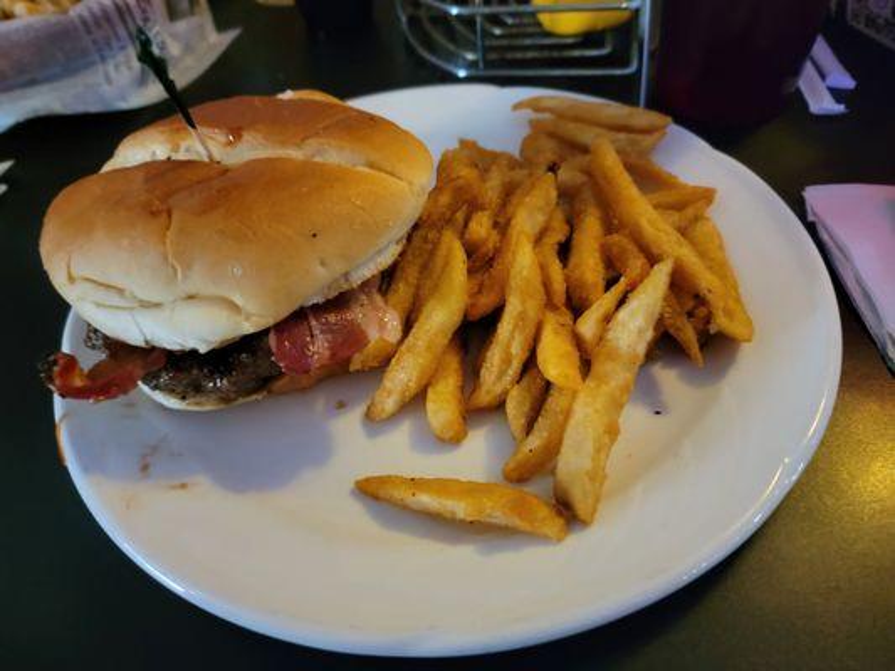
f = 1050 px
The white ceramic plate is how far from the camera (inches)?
Roughly 12.2 inches.
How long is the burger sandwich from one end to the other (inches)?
Probably 5.7 inches.
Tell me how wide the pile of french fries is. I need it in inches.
Looks like 4.3 inches.
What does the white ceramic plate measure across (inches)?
It's about 9.1 inches across.
